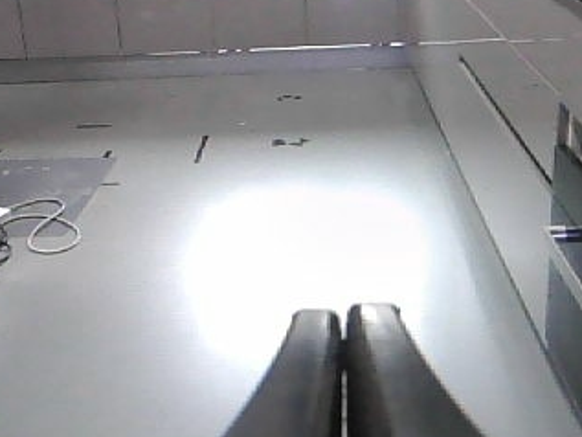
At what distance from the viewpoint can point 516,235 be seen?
1893 mm

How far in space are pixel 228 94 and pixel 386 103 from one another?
0.662m

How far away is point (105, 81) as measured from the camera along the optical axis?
12.946 feet

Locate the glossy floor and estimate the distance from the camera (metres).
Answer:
(235,254), 2.305 metres

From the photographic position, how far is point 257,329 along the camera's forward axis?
1.952 metres

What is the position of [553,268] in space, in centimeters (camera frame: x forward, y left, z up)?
(155.5, -45.0, -8.7)

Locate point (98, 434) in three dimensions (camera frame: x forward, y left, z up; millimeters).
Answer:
(1654, 334, -373)

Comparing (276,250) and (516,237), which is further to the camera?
(276,250)

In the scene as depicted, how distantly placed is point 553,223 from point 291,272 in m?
0.781

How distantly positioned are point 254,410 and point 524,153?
5.617 feet

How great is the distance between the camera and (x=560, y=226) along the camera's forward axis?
150.6 centimetres

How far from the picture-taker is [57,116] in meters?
3.503

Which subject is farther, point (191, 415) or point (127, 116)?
point (127, 116)

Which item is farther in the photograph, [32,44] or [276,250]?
[32,44]

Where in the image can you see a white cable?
(52, 250)

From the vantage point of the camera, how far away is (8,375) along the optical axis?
1.850 metres

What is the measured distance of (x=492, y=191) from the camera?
2.131 m

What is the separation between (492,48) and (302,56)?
6.761 feet

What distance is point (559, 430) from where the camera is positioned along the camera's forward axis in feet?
5.138
